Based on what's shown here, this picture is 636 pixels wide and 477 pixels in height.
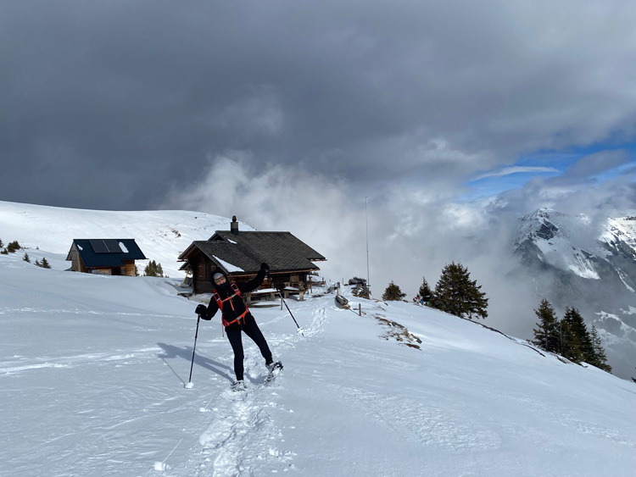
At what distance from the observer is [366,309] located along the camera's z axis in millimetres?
22266

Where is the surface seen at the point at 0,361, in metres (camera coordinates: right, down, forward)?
(-5.40, 2.09, 5.48)

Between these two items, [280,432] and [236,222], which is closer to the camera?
[280,432]

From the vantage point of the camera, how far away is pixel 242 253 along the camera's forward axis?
2633 cm

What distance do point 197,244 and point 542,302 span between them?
49442 millimetres

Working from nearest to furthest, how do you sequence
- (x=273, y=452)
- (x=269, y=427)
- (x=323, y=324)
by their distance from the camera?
1. (x=273, y=452)
2. (x=269, y=427)
3. (x=323, y=324)

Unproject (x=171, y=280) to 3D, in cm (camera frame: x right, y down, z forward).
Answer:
(-1548, 440, 3409)

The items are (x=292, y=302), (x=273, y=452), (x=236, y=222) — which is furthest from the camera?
(x=236, y=222)

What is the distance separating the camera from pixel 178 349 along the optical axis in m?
8.05

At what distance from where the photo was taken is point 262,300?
80.6 feet

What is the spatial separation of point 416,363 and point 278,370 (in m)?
4.75

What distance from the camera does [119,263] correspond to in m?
37.3

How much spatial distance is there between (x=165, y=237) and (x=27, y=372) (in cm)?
8072

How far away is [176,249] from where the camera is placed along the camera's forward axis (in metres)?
72.8

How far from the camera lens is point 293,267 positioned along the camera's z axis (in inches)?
1064

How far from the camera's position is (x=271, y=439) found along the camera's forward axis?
12.6 ft

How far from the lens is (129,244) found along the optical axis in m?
40.1

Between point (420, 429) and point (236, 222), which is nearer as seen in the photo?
point (420, 429)

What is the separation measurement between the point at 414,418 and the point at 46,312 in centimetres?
1126

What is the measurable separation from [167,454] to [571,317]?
63.7 meters

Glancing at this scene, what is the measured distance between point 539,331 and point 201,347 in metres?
50.9

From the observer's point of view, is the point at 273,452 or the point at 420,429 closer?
the point at 273,452

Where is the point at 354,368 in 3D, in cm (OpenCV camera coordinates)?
(88, 310, 764)
